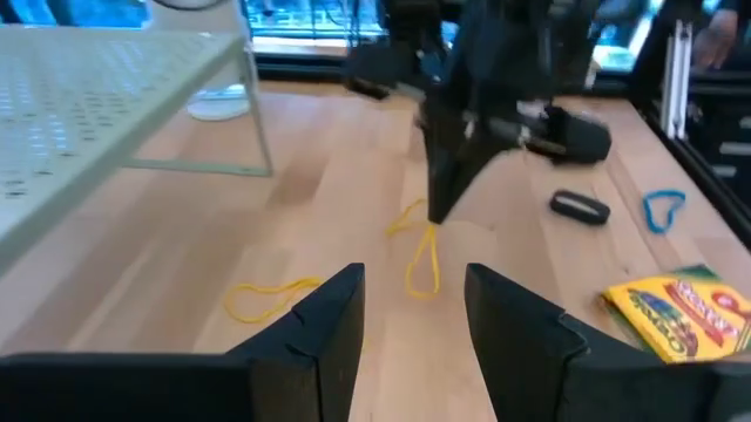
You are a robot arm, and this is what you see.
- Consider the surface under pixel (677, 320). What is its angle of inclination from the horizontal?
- 1 degree.
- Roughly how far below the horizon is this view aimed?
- 42 degrees.
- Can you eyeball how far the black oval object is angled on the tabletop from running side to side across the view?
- 39 degrees.
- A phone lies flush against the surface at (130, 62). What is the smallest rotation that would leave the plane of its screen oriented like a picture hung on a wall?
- 89 degrees.
